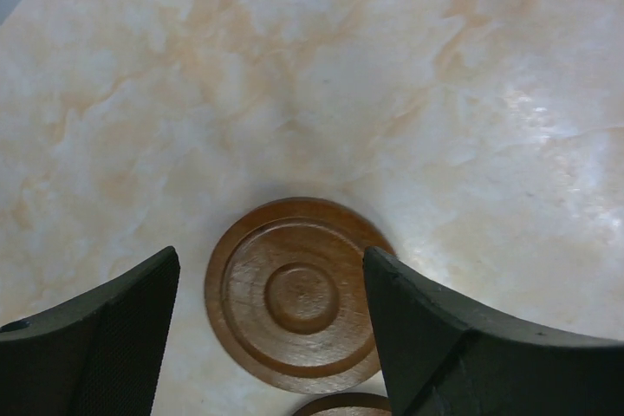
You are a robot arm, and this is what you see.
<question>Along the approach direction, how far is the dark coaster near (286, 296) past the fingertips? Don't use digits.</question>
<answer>Fourteen millimetres</answer>
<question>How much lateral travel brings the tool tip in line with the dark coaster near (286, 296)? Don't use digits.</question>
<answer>Right nine millimetres</answer>
